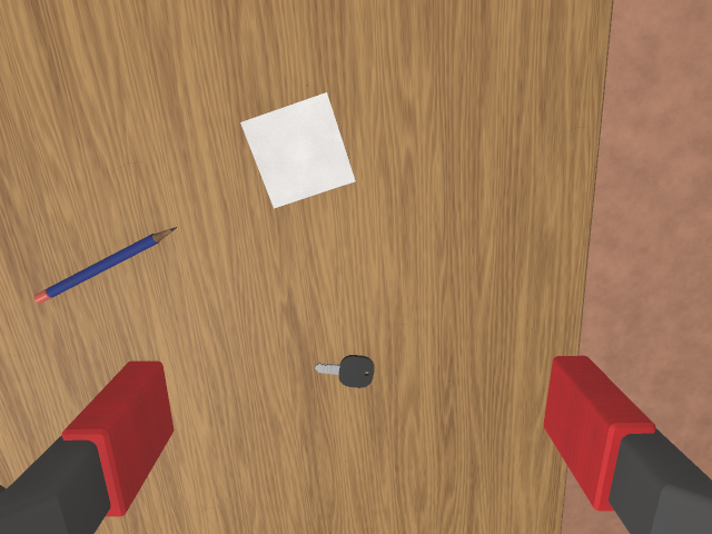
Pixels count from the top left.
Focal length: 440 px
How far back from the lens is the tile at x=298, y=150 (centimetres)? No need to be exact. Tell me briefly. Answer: Somewhere near 29 cm.
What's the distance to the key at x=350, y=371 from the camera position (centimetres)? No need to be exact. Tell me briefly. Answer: 35 cm.
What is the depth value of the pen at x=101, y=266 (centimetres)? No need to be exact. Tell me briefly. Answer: It's roughly 31 cm from the lens.
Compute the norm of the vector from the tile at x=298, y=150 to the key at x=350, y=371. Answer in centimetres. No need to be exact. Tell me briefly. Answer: approx 17 cm
